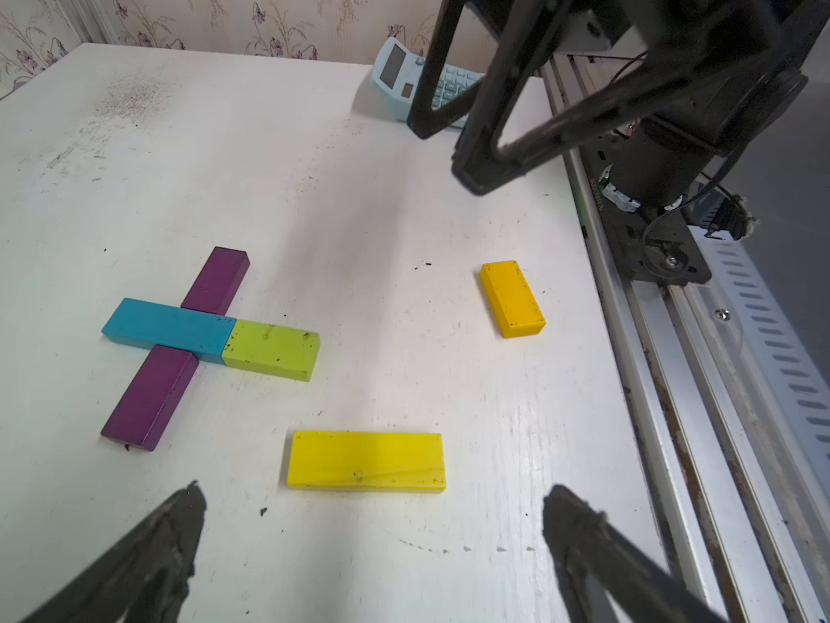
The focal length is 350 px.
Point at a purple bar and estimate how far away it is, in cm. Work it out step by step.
Pixel: (213, 290)
Opposite edges: (202, 311), (232, 250)
Size in pixels = sqrt((232 - 202)^2 + (311 - 250)^2) = 68 px
True size: about 5.5 cm
Depth = focal length * true size / size in pixels = 350 * 5.5 / 68 = 28.3 cm
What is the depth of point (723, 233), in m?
0.33
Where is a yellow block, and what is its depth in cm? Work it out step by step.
Pixel: (345, 461)
Opposite edges: (290, 460), (443, 463)
Size in pixels = sqrt((443 - 290)^2 + (463 - 460)^2) = 153 px
True size: about 8.9 cm
Depth = focal length * true size / size in pixels = 350 * 8.9 / 153 = 20.4 cm
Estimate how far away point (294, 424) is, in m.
0.23
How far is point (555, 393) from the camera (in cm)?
24.1
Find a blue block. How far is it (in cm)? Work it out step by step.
Pixel: (144, 325)
Opposite edges: (164, 346), (173, 306)
Size in pixels = sqrt((173 - 164)^2 + (346 - 306)^2) = 41 px
True size: about 2.8 cm
Depth = focal length * true size / size in pixels = 350 * 2.8 / 41 = 23.9 cm
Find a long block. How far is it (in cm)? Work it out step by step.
Pixel: (265, 349)
Opposite edges: (227, 341), (316, 358)
Size in pixels = sqrt((316 - 227)^2 + (358 - 341)^2) = 91 px
True size: about 6.3 cm
Depth = focal length * true size / size in pixels = 350 * 6.3 / 91 = 24.2 cm
